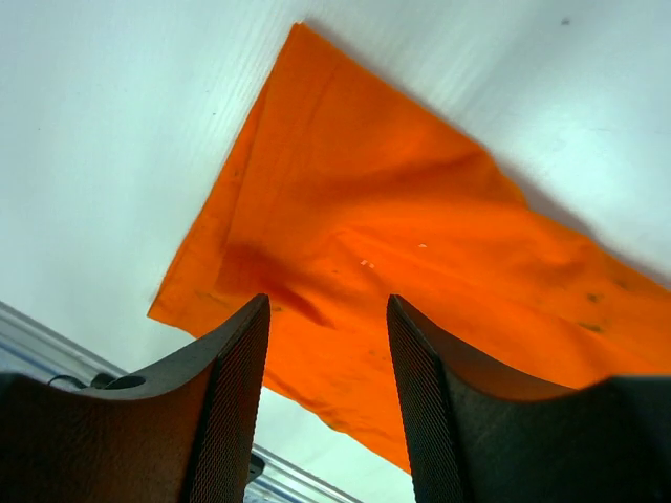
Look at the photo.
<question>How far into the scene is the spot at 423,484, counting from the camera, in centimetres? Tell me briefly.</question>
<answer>The distance from the camera to the spot at 423,484 is 9.8 cm.</answer>
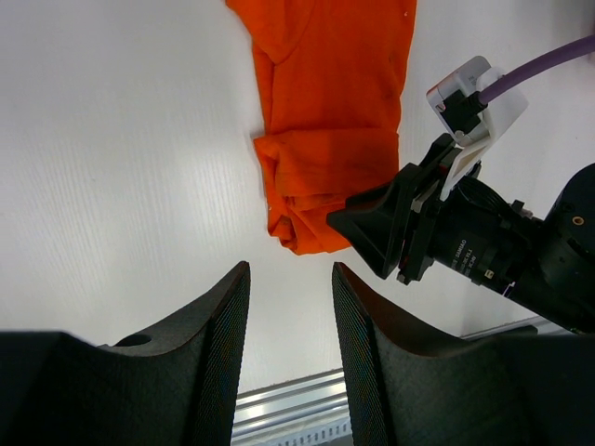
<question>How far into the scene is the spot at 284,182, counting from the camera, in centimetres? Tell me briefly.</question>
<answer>The distance from the camera to the spot at 284,182 is 33.6 cm.</answer>
